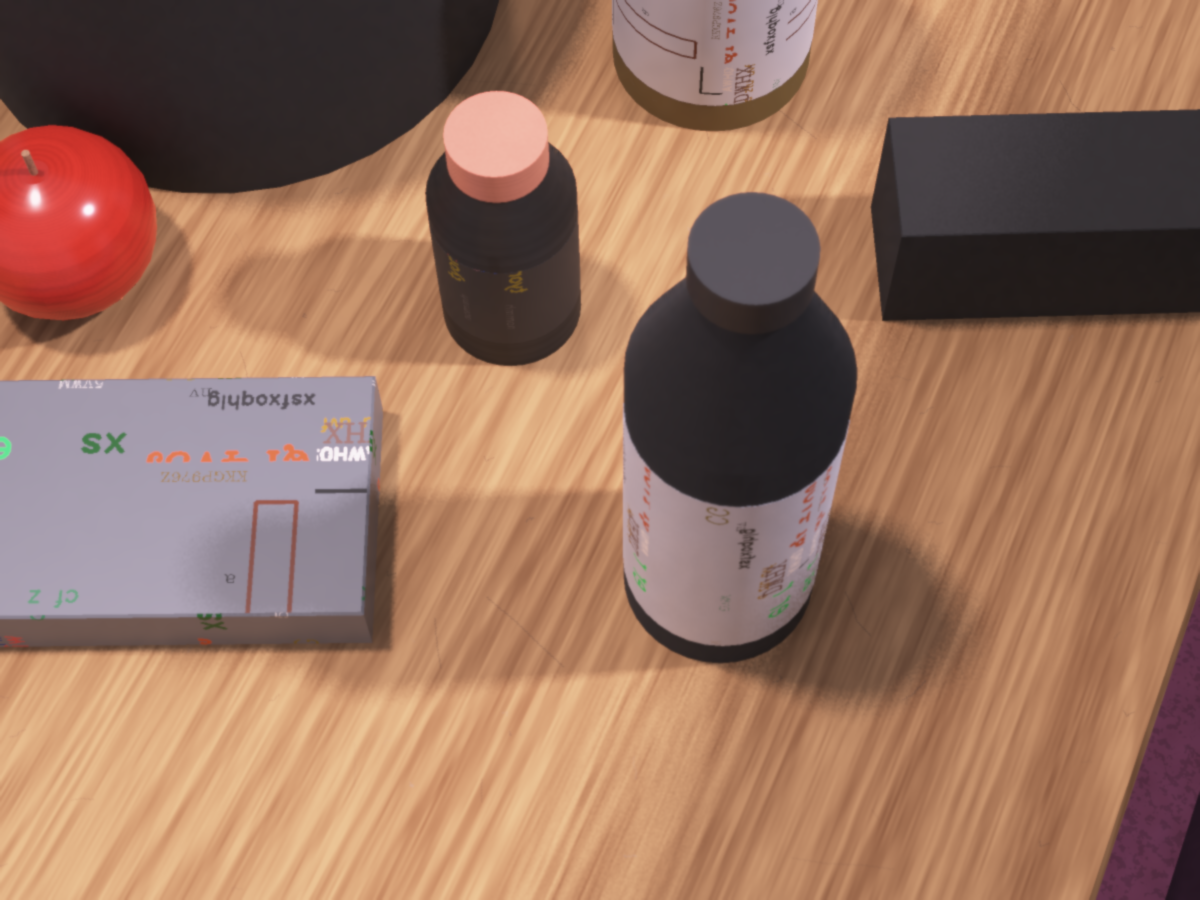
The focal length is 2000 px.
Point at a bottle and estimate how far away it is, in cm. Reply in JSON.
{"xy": [504, 232], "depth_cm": 58.7}
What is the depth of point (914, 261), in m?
0.625
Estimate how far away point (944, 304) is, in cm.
64.9
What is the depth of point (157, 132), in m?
0.651
